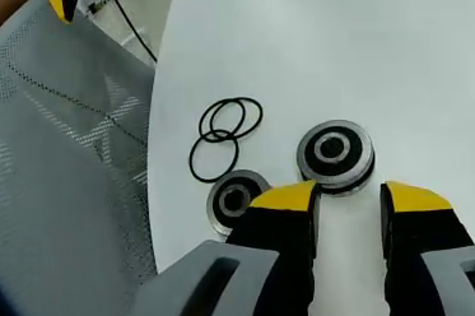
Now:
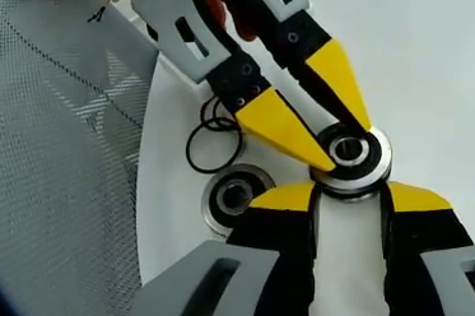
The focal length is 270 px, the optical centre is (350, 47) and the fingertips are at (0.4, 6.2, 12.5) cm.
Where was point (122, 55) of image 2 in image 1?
[121, 79]
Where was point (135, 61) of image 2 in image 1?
[133, 83]
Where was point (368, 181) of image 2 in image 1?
[352, 174]
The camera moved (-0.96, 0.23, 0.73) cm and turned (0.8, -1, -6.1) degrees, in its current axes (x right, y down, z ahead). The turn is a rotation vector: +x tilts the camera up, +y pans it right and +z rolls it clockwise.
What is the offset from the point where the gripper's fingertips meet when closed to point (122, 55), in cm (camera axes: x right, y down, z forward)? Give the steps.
In image 1: (121, 79)
Lens distortion: too large to triangulate
Estimated depth: about 21.0 cm
Right of the camera: about -24.2 cm
Down from the camera: about 0.8 cm
From the fingertips = (right, down, depth) - fingertips = (-24.2, 0.8, 21.0) - (0.4, 6.2, 12.5) = (-24.6, -5.4, 8.5) cm
Between the fingers? no
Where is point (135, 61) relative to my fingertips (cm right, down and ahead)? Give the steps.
In image 1: (133, 83)
Lens distortion: too large to triangulate
Estimated depth: about 22.5 cm
Right of the camera: about -23.5 cm
Down from the camera: about 1.5 cm
From the fingertips = (right, down, depth) - fingertips = (-23.5, 1.5, 22.5) - (0.4, 6.2, 12.5) = (-23.9, -4.7, 10.0) cm
Between the fingers? no
